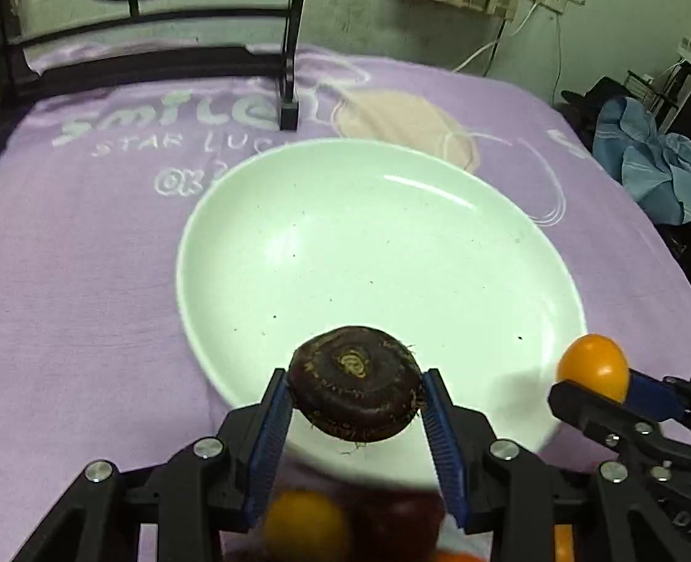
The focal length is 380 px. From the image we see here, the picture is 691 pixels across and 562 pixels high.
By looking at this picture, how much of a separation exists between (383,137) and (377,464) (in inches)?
11.65

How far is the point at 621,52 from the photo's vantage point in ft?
2.920

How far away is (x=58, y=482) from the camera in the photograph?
125 mm

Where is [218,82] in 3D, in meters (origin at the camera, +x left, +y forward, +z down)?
(0.147, 0.374, -0.227)

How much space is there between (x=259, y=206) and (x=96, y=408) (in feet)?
0.528

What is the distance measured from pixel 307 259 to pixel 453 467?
0.178 metres

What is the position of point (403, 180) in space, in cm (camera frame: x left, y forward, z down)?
(-4.6, 29.2, -8.0)

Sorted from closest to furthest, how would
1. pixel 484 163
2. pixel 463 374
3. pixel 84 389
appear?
pixel 84 389
pixel 463 374
pixel 484 163

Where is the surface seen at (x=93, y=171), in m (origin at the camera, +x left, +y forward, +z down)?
(0.209, 0.253, -0.090)

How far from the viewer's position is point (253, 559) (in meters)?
0.117

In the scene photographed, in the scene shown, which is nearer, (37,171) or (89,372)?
(89,372)

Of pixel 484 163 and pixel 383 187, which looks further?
pixel 484 163

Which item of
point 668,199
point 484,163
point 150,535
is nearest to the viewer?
point 150,535

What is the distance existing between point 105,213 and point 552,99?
1.360 meters

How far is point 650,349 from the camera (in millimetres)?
243

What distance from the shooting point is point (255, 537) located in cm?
13.7

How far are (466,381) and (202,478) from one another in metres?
0.170

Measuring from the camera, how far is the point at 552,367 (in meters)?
0.203

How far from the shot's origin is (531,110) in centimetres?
47.7

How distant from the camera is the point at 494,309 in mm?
241

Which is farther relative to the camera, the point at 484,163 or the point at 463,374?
the point at 484,163

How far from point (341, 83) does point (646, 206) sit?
0.860m

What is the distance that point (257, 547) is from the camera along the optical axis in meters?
0.134
